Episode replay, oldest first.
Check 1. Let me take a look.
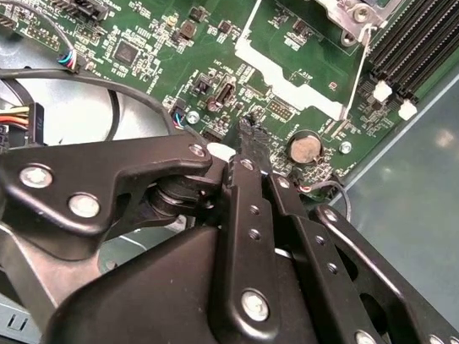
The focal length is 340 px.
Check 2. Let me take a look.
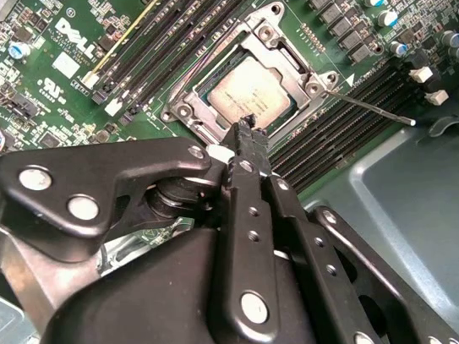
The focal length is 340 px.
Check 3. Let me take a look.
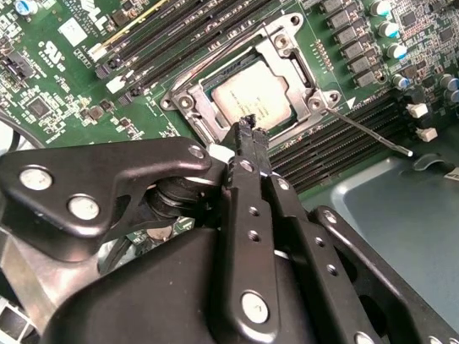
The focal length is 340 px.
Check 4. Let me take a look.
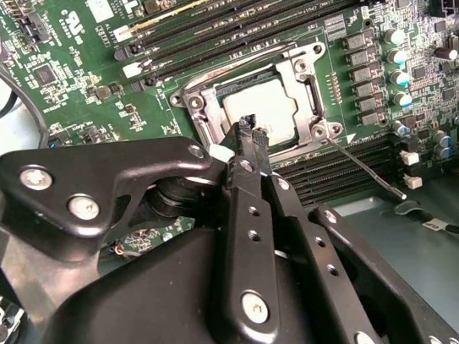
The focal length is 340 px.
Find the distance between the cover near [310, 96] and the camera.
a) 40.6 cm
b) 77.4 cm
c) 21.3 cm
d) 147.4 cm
c)
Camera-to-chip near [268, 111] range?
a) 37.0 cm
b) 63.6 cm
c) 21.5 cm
c)
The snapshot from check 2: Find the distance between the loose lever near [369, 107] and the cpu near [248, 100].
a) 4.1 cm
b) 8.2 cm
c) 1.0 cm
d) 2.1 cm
b)
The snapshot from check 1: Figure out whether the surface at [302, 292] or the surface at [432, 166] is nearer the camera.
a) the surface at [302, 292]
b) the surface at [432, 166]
a)
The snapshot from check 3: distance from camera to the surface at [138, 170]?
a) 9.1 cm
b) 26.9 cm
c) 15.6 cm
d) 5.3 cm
a)
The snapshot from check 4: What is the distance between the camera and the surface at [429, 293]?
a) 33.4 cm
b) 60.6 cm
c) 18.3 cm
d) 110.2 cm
c)
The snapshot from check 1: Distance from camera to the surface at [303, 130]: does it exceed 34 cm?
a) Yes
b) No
b)
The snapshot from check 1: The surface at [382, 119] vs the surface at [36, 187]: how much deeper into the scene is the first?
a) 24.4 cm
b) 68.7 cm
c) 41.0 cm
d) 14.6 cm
d)
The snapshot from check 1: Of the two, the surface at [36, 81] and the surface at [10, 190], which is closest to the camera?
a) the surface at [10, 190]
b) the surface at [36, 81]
a)
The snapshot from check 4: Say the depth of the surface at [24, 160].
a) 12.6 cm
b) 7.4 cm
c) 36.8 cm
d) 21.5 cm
b)
